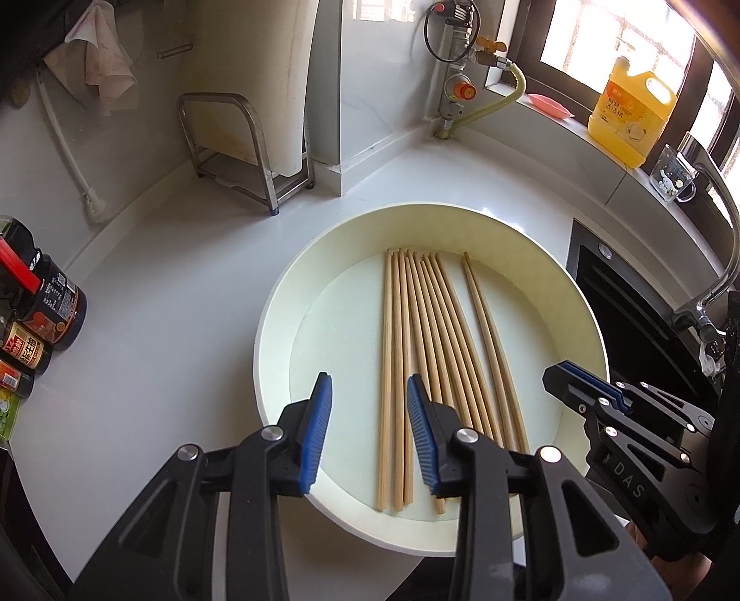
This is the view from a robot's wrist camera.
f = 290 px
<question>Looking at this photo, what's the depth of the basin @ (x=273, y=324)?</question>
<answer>7.7in.</answer>
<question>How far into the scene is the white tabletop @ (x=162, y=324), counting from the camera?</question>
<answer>Somewhere near 10.3in.</answer>
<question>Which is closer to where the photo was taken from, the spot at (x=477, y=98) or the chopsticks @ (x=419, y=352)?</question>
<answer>Pretty sure it's the chopsticks @ (x=419, y=352).</answer>
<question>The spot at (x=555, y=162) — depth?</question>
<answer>It's roughly 15.8in from the lens.</answer>
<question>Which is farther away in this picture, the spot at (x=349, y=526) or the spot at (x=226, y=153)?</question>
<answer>The spot at (x=226, y=153).</answer>
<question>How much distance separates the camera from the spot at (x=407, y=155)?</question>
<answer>That's 17.4in.</answer>
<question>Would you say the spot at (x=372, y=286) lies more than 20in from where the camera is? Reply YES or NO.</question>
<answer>NO</answer>
